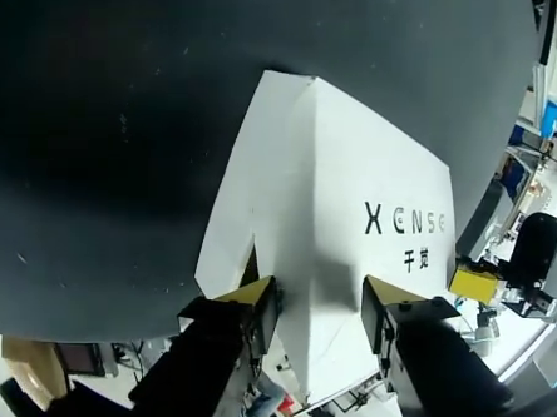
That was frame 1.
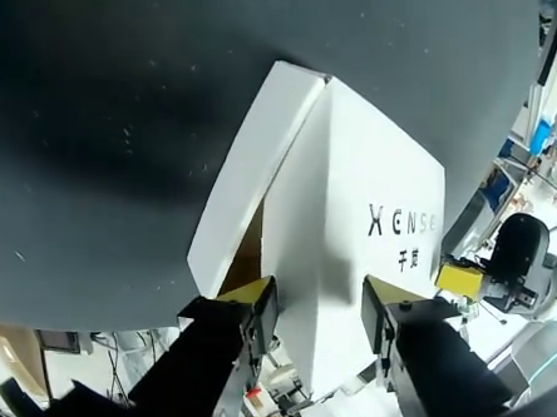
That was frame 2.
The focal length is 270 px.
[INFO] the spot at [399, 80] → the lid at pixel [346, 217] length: 133 mm
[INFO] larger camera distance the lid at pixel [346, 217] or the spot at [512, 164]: the spot at [512, 164]
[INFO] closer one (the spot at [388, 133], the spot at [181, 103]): the spot at [181, 103]
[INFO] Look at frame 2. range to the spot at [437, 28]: 152 mm
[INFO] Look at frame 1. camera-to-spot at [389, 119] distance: 194 mm
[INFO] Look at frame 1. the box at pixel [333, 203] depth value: 111 mm
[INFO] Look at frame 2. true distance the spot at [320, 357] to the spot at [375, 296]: 41 mm
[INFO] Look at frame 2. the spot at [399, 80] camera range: 171 mm
